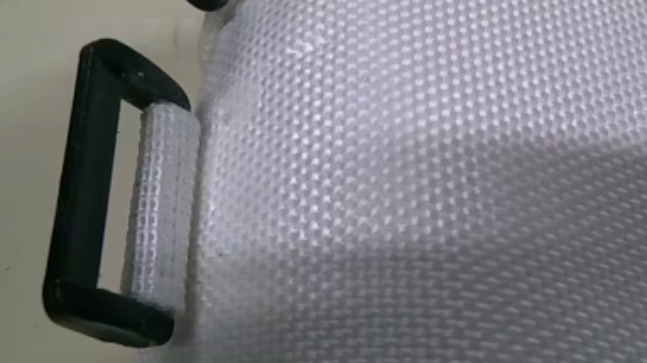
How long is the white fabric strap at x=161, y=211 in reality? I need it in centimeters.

Best guess, 2.3 cm.

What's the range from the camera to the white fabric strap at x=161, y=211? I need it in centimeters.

The camera is 7.2 cm from the white fabric strap at x=161, y=211.

